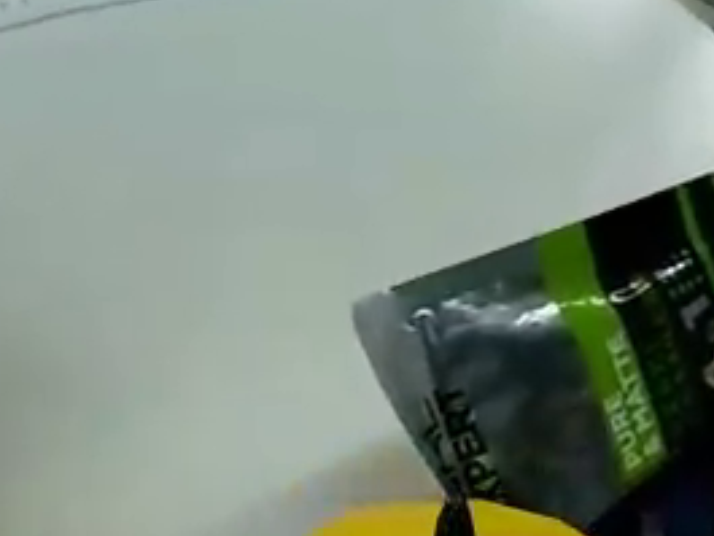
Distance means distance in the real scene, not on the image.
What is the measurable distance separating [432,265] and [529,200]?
69mm

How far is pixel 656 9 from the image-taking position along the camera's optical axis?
470mm

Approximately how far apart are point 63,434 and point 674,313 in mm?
187

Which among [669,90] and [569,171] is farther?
[669,90]

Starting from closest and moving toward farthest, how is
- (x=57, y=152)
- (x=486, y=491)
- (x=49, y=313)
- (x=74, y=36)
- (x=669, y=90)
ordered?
(x=486, y=491) → (x=49, y=313) → (x=57, y=152) → (x=74, y=36) → (x=669, y=90)

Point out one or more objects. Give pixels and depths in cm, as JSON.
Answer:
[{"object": "white table", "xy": [192, 184], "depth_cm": 22.0}]

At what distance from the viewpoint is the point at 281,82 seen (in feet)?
0.871

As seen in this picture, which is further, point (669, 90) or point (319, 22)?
point (669, 90)

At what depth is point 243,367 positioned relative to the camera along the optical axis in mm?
184

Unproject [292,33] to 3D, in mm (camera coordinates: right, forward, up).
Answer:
(-39, 291, 126)

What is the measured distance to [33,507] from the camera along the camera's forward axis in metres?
0.141

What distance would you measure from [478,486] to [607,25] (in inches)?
16.49

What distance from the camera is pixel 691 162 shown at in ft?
1.052

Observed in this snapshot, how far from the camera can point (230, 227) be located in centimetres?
21.3

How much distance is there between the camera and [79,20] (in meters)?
0.260

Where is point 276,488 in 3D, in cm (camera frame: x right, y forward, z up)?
(-2.6, 16.4, -6.7)

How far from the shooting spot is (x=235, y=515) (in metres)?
0.157

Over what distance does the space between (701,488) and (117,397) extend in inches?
7.08
